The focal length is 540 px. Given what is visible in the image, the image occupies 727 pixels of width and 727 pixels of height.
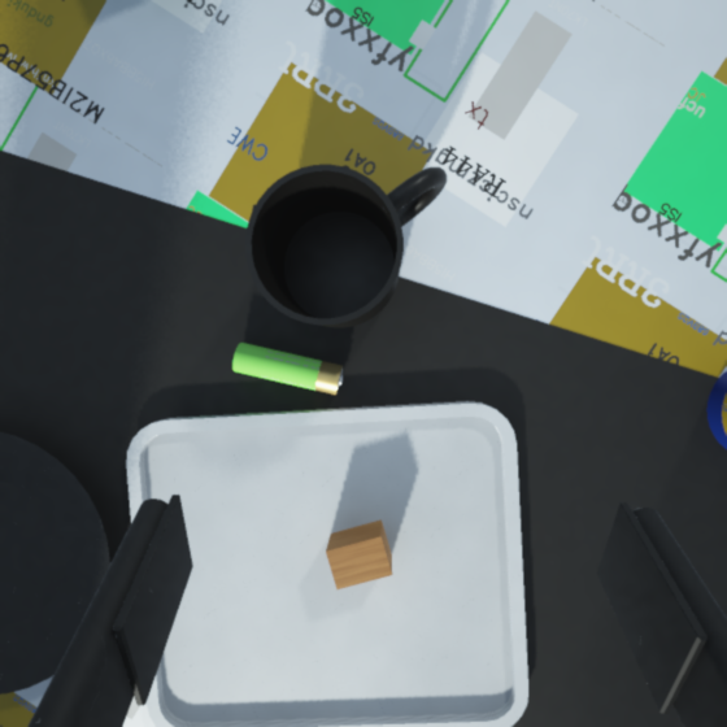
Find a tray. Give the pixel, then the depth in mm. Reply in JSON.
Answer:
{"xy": [283, 597], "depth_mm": 348}

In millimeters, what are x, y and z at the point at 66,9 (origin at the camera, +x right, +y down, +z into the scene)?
(-185, -220, 339)

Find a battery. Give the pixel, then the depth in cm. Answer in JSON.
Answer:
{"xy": [287, 368], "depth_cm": 32.5}

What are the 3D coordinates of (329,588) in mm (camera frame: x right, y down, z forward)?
(-22, 144, 347)

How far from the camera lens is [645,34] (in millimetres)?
325

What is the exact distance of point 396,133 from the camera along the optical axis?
334 millimetres

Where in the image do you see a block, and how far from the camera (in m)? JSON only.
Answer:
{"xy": [358, 554], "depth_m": 0.315}

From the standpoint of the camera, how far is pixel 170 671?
0.35 m

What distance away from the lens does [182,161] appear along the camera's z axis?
340mm

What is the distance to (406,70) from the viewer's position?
1.088ft

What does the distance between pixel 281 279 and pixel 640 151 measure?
23.0cm

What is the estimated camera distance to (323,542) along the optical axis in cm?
34.5

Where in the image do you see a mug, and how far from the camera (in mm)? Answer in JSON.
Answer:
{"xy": [332, 242], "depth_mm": 335}

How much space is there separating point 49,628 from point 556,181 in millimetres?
426

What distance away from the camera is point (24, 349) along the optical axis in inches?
13.79

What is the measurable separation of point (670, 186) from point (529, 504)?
0.21m

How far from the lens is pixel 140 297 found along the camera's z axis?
1.133ft

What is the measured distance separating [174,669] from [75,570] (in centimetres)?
9.0
